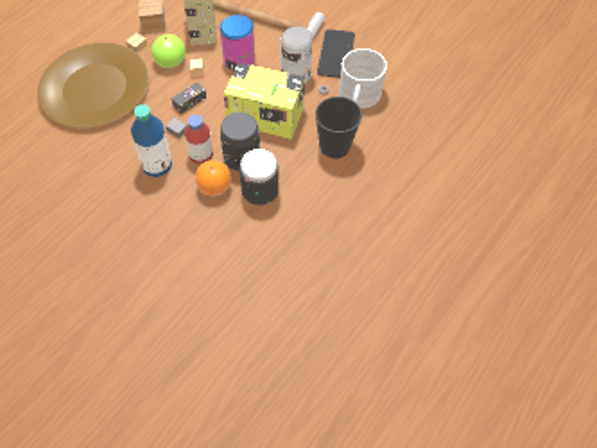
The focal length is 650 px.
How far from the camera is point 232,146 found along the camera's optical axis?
49.35 inches

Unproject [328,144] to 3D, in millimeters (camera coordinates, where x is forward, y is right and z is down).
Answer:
(1303, 60, -159)

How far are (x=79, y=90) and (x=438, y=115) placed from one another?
2.598 feet

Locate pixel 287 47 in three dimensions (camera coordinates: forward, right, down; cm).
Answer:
(134.5, -2.0, -36.8)

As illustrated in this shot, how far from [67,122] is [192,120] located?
321 mm

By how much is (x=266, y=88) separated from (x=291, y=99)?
0.191 ft

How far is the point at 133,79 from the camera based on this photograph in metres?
1.437

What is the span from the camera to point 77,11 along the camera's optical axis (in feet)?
5.115

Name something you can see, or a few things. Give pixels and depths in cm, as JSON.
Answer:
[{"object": "bottle", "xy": [151, 142], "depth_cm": 121.8}, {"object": "box", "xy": [266, 97], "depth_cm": 130.0}, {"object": "jar", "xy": [259, 176], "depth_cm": 121.0}]

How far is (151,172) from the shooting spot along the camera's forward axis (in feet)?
4.289

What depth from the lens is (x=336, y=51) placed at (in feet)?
4.881

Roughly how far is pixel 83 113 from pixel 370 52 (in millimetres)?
638

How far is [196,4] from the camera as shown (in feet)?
4.580

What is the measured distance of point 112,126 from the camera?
1.382 metres

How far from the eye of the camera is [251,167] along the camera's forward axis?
48.02 inches
